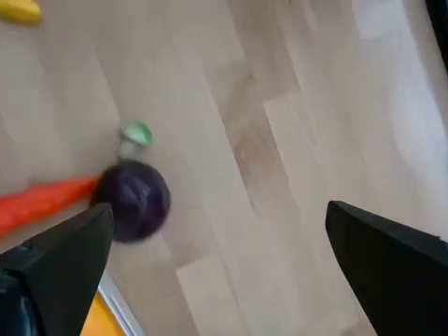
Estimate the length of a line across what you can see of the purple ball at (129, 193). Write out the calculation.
Real size ≈ 6.3 cm
Edges: (112, 166), (154, 233)
Size in the image = √((154 - 112)² + (233 - 166)²) = 79 px
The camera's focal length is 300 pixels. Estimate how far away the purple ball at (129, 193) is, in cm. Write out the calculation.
Distance = focal length · real size / size in the image = 300 · 6.3 / 79 = 23.9 cm
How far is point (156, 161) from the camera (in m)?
0.287
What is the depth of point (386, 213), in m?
0.344
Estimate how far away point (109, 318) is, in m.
0.260
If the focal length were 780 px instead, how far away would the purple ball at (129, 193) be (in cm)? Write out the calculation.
Distance = focal length · real size / size in the image = 780 · 6.3 / 79 = 62.2 cm
